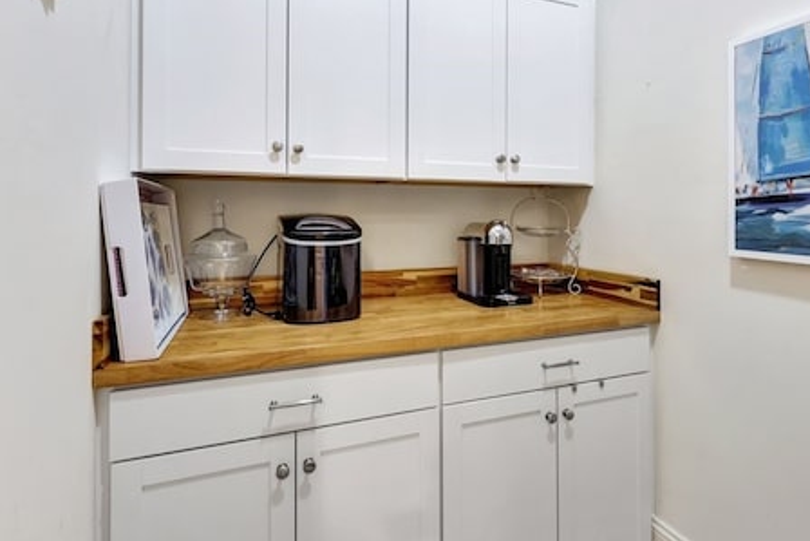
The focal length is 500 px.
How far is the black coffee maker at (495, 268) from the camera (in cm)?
177.8
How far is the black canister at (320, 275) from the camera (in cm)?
144.6
